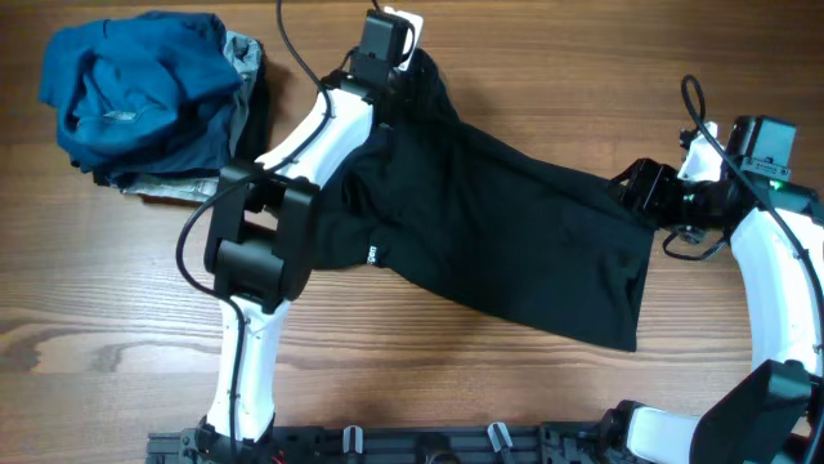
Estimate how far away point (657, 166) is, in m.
0.727
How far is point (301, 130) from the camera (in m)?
0.614
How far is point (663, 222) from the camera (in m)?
0.730
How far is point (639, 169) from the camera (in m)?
0.735
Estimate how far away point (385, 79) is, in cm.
74.4
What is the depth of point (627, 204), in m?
0.743
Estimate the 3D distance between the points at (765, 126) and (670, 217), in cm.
15.3
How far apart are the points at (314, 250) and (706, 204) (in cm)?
43.8
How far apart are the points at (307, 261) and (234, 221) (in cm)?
8.0
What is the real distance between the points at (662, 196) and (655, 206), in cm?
1.5
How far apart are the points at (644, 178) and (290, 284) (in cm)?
46.0
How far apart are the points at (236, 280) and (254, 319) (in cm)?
4.5
